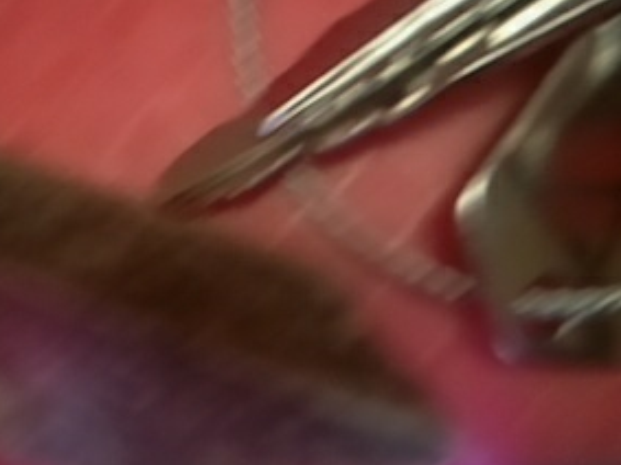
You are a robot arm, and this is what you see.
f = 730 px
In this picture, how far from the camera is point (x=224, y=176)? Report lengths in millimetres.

70 millimetres.

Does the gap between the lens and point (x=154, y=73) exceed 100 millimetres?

No.

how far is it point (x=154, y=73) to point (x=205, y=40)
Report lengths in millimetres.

6 millimetres.

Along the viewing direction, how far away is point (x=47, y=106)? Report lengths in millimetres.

74 millimetres.

